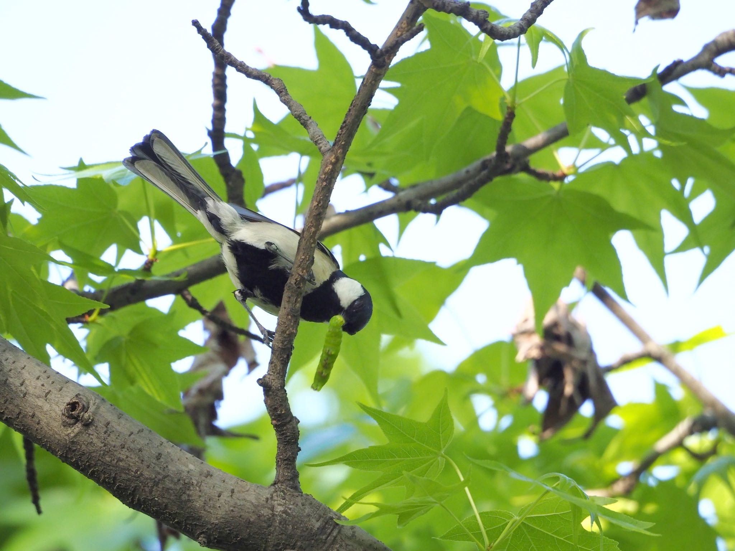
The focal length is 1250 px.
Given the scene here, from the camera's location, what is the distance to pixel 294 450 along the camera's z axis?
326 centimetres

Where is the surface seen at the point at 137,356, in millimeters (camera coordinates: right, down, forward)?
(-863, 304, 4711)

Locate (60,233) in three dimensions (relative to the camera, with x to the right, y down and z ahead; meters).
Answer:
(-1.18, -0.16, 4.80)

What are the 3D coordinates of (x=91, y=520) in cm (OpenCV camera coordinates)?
(-200, 178, 908)

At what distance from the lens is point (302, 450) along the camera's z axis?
7043mm

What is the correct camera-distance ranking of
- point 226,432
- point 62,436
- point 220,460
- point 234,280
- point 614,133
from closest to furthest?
point 62,436 < point 614,133 < point 234,280 < point 226,432 < point 220,460

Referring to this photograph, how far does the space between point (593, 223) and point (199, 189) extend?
5.33 feet

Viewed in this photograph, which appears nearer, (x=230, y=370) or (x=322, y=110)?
(x=322, y=110)

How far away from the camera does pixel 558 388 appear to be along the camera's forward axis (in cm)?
737

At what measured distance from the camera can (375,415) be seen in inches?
113

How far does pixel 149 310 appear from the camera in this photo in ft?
15.8

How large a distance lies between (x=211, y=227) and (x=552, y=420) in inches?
113

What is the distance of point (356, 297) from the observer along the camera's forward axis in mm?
4809

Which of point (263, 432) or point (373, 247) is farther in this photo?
point (263, 432)

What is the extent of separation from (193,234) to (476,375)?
2.58 meters

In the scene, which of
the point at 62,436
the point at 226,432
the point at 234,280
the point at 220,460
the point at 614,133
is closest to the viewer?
the point at 62,436

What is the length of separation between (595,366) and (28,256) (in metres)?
4.40

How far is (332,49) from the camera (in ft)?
17.9

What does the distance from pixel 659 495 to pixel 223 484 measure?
3496 millimetres

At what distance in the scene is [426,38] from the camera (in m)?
4.62

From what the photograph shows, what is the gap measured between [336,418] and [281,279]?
7.07 meters

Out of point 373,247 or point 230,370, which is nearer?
point 373,247

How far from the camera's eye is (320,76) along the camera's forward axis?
556 cm
